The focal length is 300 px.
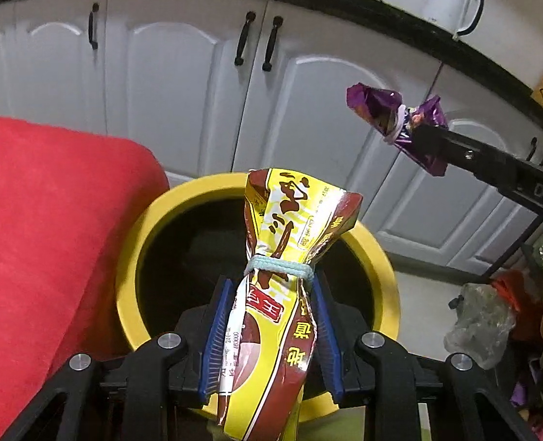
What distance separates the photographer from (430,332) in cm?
85.9

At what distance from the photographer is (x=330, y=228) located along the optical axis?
0.126 m

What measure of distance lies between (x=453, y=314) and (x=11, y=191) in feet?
4.006

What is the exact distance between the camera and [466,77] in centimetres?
50.9

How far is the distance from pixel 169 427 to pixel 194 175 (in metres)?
0.822

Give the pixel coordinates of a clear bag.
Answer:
(479, 328)

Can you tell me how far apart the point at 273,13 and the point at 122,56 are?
38.4 centimetres

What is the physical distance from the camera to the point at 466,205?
2.465 feet

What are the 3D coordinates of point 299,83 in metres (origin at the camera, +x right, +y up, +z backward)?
(0.063, 0.299, -0.603)

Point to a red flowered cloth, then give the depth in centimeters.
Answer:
[25, 216], 17.1 centimeters

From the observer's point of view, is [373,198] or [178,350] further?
[373,198]

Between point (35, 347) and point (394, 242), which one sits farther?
point (394, 242)

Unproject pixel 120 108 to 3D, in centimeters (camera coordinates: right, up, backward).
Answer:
(-41.2, 30.3, -69.9)

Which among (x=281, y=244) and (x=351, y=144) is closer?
(x=281, y=244)

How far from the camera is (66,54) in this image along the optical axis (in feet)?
1.912

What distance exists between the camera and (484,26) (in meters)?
0.765

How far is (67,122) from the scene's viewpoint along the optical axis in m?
0.747

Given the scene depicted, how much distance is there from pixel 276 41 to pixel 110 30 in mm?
411

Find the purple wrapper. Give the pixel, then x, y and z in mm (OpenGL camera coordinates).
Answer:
[394,124], at (76, 59, -167)

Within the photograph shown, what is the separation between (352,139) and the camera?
67.9cm

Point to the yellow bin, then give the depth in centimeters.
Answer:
[129,255], 24.2 centimeters
